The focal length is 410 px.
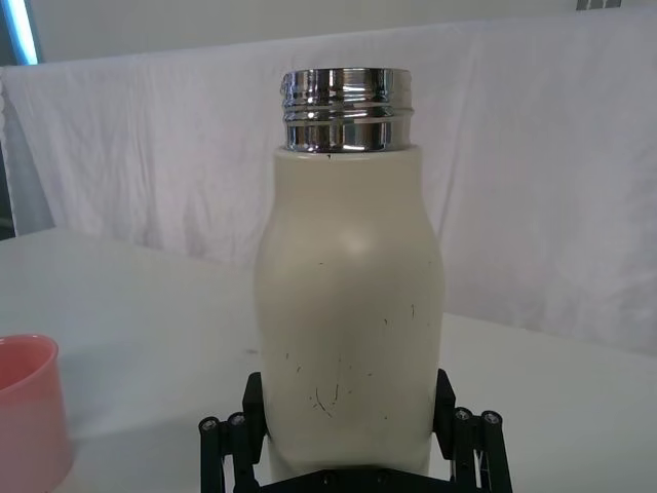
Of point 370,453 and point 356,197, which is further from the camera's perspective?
point 370,453

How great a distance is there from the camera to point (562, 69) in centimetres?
39.5

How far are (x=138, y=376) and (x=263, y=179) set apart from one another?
0.339m

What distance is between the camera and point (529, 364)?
0.360 m

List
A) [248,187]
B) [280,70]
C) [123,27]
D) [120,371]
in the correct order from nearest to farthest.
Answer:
[120,371] → [280,70] → [248,187] → [123,27]

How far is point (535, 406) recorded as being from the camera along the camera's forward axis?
30.8 cm

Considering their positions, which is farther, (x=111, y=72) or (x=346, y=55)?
(x=111, y=72)

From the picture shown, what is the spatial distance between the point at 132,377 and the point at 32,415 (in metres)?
0.129

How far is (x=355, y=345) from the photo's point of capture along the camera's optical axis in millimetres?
119

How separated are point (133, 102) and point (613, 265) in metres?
0.737

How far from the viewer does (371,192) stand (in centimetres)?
11.2

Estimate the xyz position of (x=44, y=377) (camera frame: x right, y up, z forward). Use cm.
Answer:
(-16.2, -7.0, 22.6)

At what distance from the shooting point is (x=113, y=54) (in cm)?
101.2

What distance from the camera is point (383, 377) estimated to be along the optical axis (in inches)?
4.91

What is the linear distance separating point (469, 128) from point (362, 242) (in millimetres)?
389

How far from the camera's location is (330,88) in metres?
0.109

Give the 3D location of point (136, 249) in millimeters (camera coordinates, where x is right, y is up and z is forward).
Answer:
(-331, 7, 682)

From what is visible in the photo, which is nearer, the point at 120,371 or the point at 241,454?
the point at 241,454

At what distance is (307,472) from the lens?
138mm

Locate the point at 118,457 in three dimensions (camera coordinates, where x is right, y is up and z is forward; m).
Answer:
(-0.142, -0.137, 0.267)

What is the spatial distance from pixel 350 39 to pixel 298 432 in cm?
47.4

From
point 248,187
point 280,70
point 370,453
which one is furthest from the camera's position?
point 248,187

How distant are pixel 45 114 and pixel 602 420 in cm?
100.6
